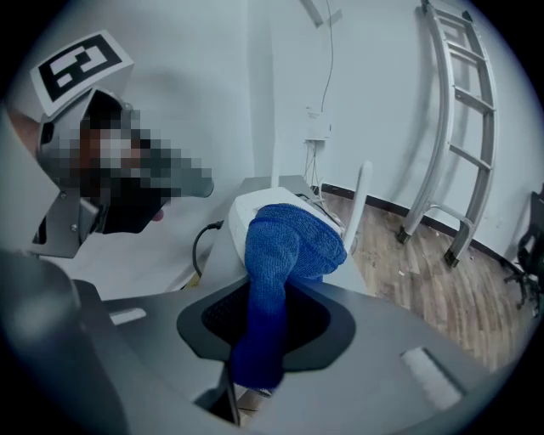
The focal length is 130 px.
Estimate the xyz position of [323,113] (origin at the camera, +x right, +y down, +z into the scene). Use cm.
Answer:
(32.9, -64.8, 67.9)

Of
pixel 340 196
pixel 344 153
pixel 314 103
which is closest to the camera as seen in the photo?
pixel 314 103

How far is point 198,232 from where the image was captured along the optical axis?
40.4cm

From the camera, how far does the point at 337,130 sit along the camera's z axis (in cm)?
84.0

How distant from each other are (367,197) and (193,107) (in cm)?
126.1

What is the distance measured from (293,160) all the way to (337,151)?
0.564 metres

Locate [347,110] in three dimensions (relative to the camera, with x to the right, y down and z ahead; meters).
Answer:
(0.554, -0.768, 0.722)

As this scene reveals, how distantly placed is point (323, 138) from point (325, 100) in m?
0.265

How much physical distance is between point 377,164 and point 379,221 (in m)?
0.442

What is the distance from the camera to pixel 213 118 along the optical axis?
325 millimetres

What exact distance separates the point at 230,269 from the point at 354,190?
3.829 ft

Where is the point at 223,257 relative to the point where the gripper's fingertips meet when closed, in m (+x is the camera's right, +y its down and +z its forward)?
(-0.066, 0.014, 0.070)

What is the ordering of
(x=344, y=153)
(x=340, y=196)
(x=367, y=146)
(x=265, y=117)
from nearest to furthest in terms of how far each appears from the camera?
(x=265, y=117) < (x=367, y=146) < (x=344, y=153) < (x=340, y=196)

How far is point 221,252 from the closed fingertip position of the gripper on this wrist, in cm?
10.6

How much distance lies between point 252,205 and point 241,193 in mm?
150

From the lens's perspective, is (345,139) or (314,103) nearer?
(314,103)

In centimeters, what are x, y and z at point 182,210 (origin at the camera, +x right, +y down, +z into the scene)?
(-26.8, -0.8, 33.4)

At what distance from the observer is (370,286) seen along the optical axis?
0.445m

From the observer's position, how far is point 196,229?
39.6 centimetres

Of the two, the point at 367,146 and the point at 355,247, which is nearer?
the point at 355,247

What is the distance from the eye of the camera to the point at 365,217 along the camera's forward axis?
0.845 metres

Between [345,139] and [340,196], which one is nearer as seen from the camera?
[345,139]

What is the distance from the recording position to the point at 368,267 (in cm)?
52.4

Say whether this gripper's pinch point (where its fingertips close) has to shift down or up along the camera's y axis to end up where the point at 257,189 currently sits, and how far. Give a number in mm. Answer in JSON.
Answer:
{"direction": "up", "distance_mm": 120}

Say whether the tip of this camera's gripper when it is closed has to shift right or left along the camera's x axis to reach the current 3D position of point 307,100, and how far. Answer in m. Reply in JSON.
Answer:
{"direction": "right", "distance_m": 0.198}

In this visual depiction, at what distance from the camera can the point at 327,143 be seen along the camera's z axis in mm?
914

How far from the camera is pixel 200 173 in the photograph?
105 millimetres
